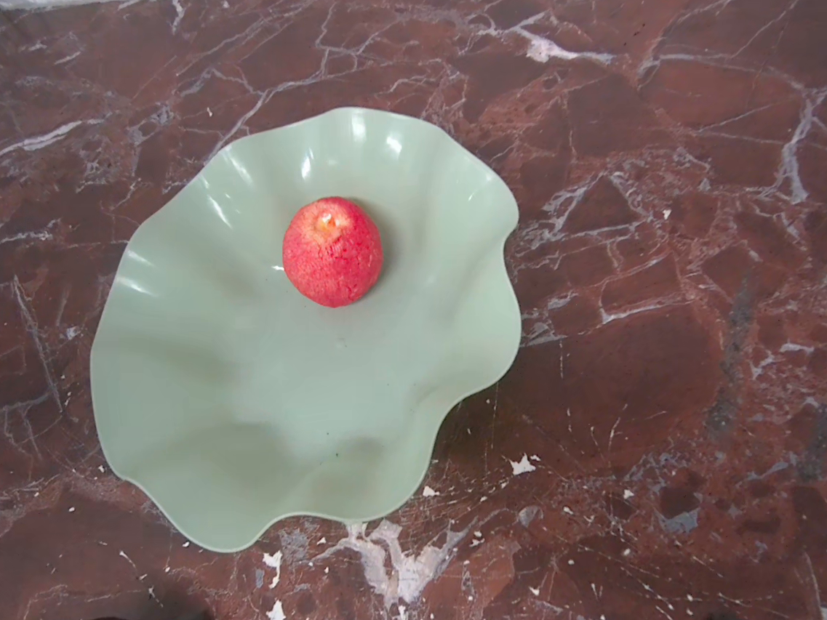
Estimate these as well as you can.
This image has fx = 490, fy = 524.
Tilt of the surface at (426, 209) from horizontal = 52°
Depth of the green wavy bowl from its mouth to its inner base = 6 centimeters
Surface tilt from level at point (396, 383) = 4°
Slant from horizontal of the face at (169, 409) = 58°
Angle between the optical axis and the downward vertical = 33°
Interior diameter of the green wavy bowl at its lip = 21 centimeters
